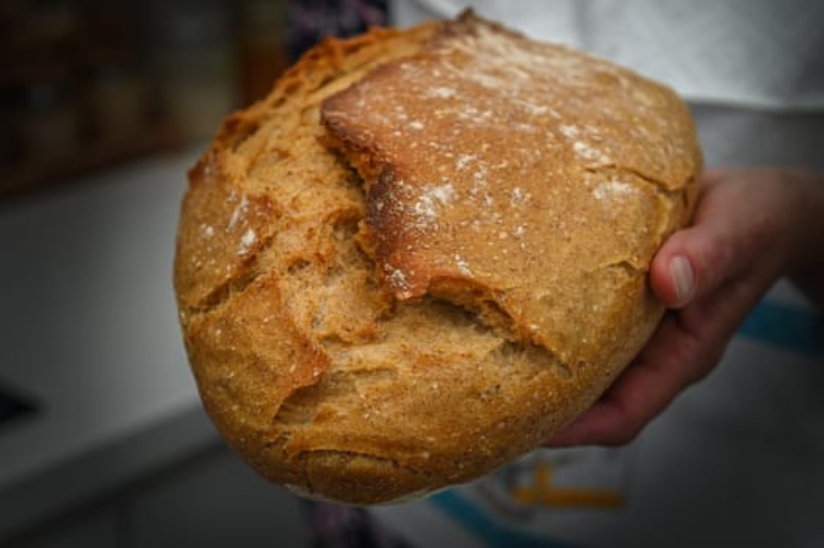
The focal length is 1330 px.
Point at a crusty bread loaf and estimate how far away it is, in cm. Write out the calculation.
Location: (425, 252)
Opposite edges: (204, 403), (664, 88)
Size in pixels = √((664 − 204)² + (403 − 88)²) = 558 px
Real size ≈ 20.0 cm
Distance from the camera = focal length × real size ÷ size in pixels = 1330 × 20.0 ÷ 558 = 47.7 cm
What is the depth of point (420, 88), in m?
0.509
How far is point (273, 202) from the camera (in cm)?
49.1
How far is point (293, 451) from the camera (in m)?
0.462
